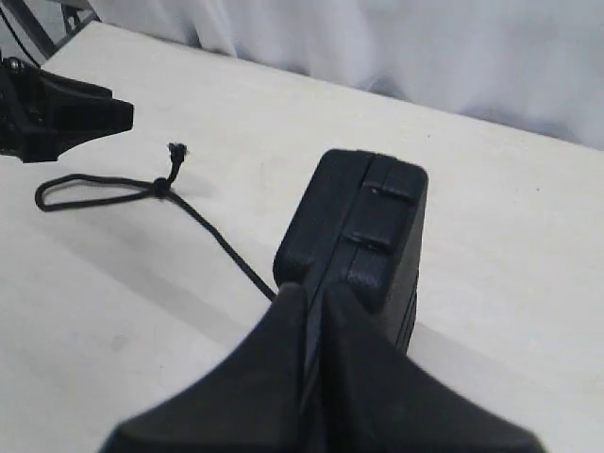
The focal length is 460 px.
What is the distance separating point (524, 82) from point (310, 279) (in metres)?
0.38

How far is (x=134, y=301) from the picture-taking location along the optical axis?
0.46 metres

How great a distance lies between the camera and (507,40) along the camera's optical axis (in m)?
0.45

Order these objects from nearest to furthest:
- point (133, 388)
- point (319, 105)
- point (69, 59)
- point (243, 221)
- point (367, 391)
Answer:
point (367, 391) → point (133, 388) → point (243, 221) → point (319, 105) → point (69, 59)

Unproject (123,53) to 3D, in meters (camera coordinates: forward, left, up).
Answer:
(0.699, 0.265, 0.231)

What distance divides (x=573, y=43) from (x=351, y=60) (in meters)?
0.23

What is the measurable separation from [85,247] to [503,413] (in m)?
0.43

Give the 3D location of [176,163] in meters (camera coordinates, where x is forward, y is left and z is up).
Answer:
(0.530, 0.142, 0.051)

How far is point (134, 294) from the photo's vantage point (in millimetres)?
465

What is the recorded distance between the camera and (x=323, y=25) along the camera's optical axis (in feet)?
1.76

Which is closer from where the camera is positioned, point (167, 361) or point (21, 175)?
point (167, 361)

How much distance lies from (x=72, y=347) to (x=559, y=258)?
0.46 m

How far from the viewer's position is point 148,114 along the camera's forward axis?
61.5cm

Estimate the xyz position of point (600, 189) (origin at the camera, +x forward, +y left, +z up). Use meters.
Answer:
(0.457, -0.291, 0.019)

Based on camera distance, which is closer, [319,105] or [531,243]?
[531,243]

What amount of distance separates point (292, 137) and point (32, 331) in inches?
13.34

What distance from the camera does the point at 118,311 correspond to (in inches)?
17.99

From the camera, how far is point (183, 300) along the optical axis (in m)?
0.45

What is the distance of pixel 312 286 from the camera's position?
7.94 inches

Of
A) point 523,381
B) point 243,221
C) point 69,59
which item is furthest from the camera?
point 69,59

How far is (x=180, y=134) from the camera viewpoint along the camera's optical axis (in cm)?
58.5

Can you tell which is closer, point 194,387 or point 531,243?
point 194,387

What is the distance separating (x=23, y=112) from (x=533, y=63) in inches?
17.26
